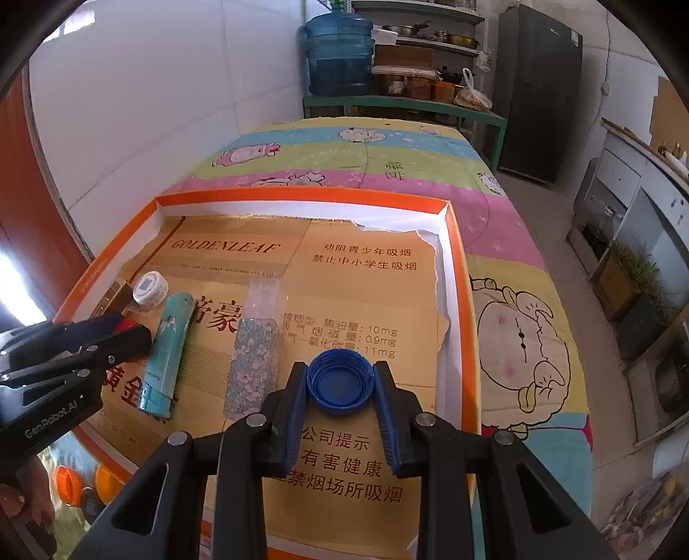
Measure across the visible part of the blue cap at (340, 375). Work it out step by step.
True size ≈ 3.1 cm
Endpoints: (340, 348), (340, 415)
Size in the image = 415 − 348 = 67 px
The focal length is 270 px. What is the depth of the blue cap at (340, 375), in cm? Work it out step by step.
Depth = focal length × true size / size in the image = 270 × 3.1 / 67 = 12.5 cm
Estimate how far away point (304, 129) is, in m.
0.453
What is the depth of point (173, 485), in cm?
4.4
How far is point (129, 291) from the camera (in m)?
0.164
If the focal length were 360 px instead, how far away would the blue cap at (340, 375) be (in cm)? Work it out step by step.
Depth = focal length × true size / size in the image = 360 × 3.1 / 67 = 16.7 cm
